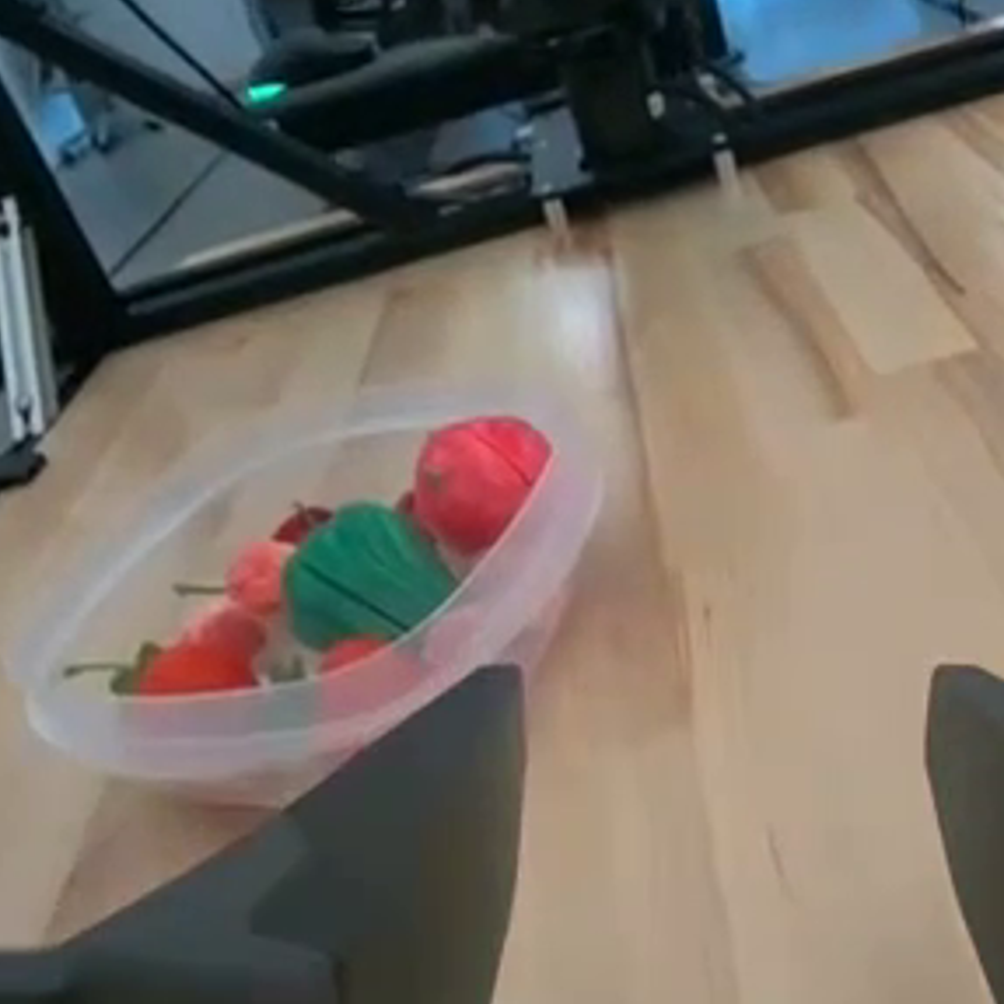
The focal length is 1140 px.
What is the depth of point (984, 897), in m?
0.093
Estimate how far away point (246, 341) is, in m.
0.674
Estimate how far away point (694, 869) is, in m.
0.265
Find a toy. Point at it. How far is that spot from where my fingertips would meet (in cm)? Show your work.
Where the fingertips would meet: pixel (746, 700), depth ≈ 10.9 cm
Toy: pixel (484, 460), depth ≈ 35.5 cm
Ahead = object depth - fingertip depth = 35.5 - 10.9 = 24.6 cm
Right of the fingertips ≈ -5.8 cm
Down from the fingertips ≈ -3.3 cm
Straight-line distance = sqrt(ahead^2 + right^2 + down^2) = sqrt(24.6^2 + (-5.8)^2 + (-3.3)^2) = 25.5 cm
